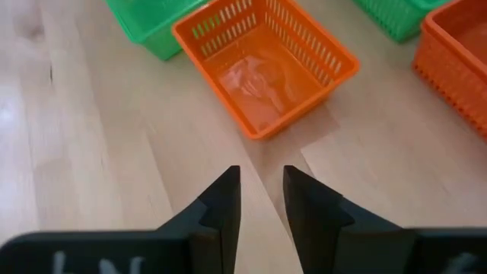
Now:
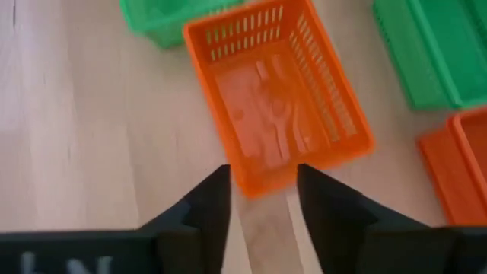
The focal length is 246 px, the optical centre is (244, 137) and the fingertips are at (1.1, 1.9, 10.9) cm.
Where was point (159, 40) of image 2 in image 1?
[158, 53]
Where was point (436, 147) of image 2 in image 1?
[428, 59]
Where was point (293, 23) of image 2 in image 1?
[264, 5]
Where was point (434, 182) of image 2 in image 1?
[441, 95]
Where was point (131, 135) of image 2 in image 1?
[151, 137]
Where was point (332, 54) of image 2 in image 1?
[303, 13]
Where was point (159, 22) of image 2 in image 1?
[153, 30]
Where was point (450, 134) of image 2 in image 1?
[429, 35]
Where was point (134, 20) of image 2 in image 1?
[133, 34]
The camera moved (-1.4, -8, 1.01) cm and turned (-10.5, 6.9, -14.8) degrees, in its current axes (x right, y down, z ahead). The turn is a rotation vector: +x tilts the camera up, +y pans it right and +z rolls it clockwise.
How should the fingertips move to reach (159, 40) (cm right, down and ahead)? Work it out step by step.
Match in image 1: (158, 53)
Lens distortion: small
Without the rotation = (158, 53) rotated by (10.5, -6.9, 14.8) degrees = (148, -34)
Shift in y = -34 − 40 = -74 px
Pixels from centre = -34 − 137 = -171 px
Depth = (focal length × move down − pixels from centre × move ahead) ÷ shift = (246 × (-8) − (-171) × 1.01) ÷ (-74) = (-1968 − (-172.71)) ÷ (-74) = -1795.29 ÷ (-74) = 24.3 cm
Right of the camera ≈ -8.5 cm
Down from the camera ≈ -9.7 cm
From the fingertips = (right, down, depth) − fingertips = (-8.5, -9.7, 24.3) − (1.1, 1.9, 10.9) = (-9.6, -11.6, 13.4) cm
Would the fingertips close on that exact spot? no
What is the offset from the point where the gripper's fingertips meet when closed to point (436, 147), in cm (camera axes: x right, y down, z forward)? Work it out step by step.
Match in image 1: (428, 59)
Lens distortion: small
Without the rotation = (428, 59) rotated by (10.5, -6.9, 14.8) degrees = (413, 62)
Shift in y = 62 − 147 = -85 px
Pixels from centre = 62 − 137 = -75 px
Depth = (focal length × move down − pixels from centre × move ahead) ÷ shift = (246 × (-8) − (-75) × 1.01) ÷ (-85) = (-1968 − (-75.75)) ÷ (-85) = -1892.25 ÷ (-85) = 22.3 cm
Right of the camera ≈ 17.6 cm
Down from the camera ≈ 0.9 cm
From the fingertips = (right, down, depth) − fingertips = (17.6, 0.9, 22.3) − (1.1, 1.9, 10.9) = (16.5, -1.0, 11.4) cm
Would the fingertips close on that exact spot? no
